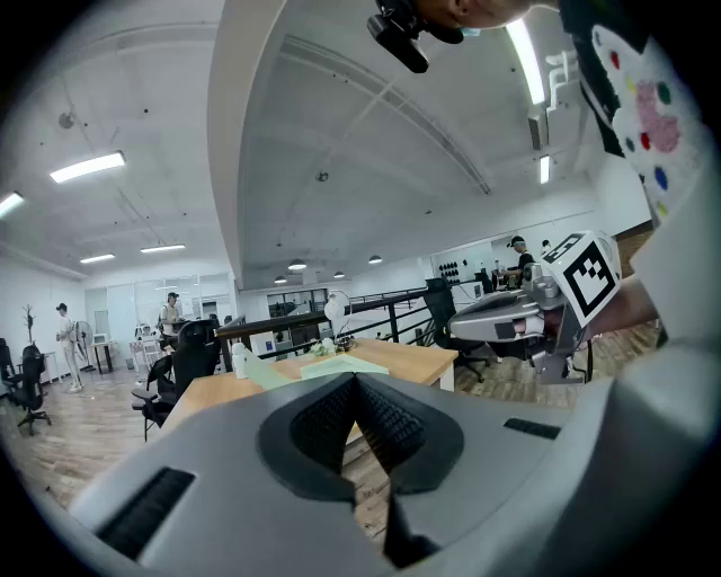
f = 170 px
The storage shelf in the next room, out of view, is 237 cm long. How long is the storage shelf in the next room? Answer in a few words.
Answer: 237 cm
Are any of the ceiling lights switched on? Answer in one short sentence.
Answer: Yes, several ceiling lights are lit.
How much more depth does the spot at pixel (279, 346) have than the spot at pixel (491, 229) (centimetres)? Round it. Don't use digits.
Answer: two hundred eighty-six centimetres
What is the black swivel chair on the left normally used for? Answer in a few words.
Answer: Sitting at a desk
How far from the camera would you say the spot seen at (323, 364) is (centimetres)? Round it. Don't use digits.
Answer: seventy-six centimetres
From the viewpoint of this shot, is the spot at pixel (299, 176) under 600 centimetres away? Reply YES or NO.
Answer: YES
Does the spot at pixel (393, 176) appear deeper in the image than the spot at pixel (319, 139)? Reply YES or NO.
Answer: YES
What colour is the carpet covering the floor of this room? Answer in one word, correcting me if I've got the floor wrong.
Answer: Wood-look
